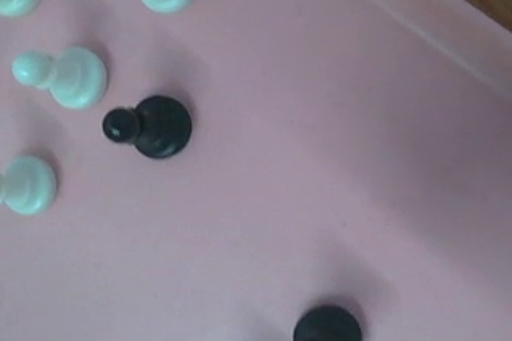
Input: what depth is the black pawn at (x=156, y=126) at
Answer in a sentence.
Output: It's about 14.5 cm away.
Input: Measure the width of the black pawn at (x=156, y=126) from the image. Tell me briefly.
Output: Probably around 1.4 cm.
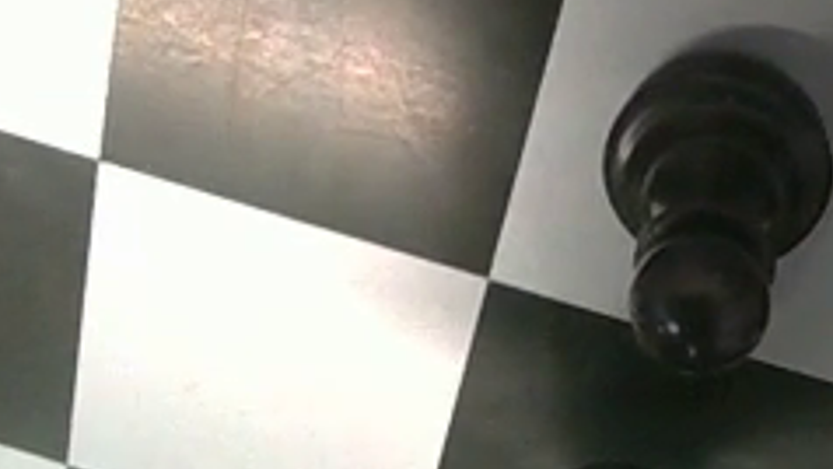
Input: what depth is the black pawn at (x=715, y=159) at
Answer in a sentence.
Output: It's about 8.9 cm away.
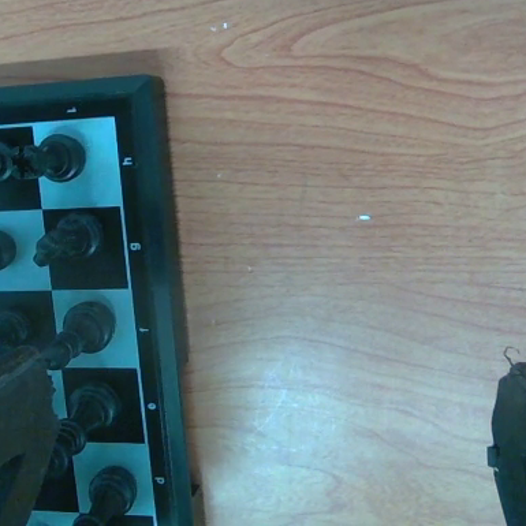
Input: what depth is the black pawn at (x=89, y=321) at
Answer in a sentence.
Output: It's about 19.5 cm away.
